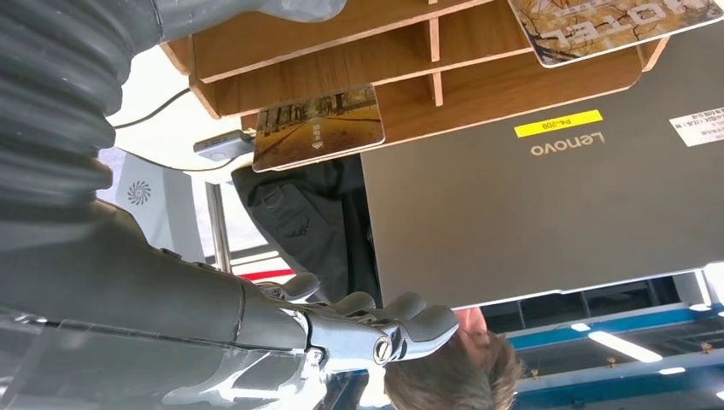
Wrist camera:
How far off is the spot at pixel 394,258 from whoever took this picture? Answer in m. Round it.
0.30 meters or so.
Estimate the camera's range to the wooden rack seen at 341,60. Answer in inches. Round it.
6 inches, roughly.
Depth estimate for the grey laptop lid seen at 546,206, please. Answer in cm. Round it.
That's 30 centimeters.
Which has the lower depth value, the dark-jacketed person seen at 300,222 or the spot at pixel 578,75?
the spot at pixel 578,75
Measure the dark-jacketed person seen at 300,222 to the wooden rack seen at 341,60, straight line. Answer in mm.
Straight line: 418 millimeters.
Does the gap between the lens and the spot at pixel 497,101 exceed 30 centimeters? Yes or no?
no
